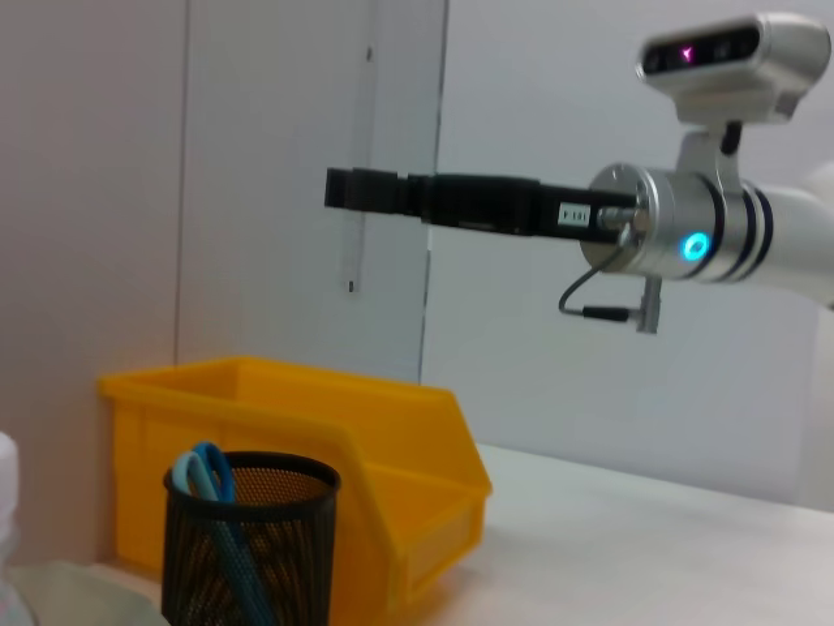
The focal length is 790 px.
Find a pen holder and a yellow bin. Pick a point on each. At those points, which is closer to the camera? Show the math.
Pen holder: at (250, 543), depth ≈ 34.5 cm
Yellow bin: at (351, 455), depth ≈ 41.7 cm
Comparison: 34.5 < 41.7
Closer: pen holder
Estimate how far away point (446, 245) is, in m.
0.896
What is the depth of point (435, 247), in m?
0.901
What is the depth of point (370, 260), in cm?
79.1
